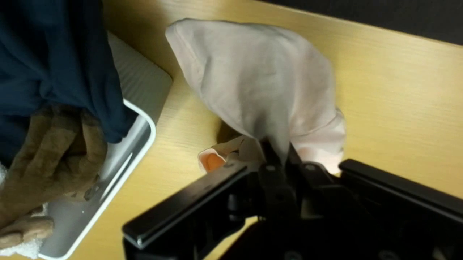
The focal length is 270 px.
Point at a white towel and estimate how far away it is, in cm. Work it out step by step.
Pixel: (258, 72)
Opposite edges: (234, 128), (295, 33)
Size in the image = √((295 − 234)² + (128 − 33)²) = 113 px
Actual size ≈ 8.1 cm
Distance from the camera = focal length × actual size ÷ size in the image = 270 × 8.1 ÷ 113 = 19.4 cm
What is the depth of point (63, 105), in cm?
32.8
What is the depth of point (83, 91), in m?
0.24
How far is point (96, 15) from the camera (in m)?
0.25
